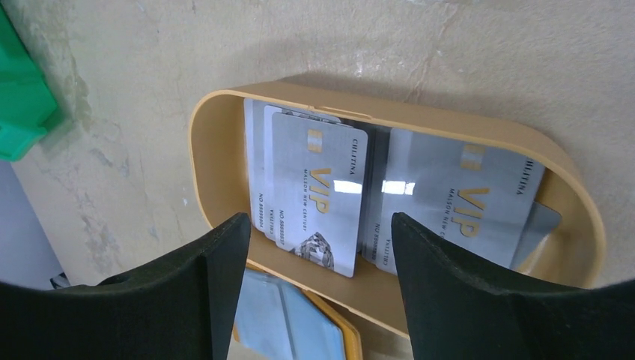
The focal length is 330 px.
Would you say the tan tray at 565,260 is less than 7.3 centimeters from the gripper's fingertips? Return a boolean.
False
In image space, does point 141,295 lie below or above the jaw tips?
Below
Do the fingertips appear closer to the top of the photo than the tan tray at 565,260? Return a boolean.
True
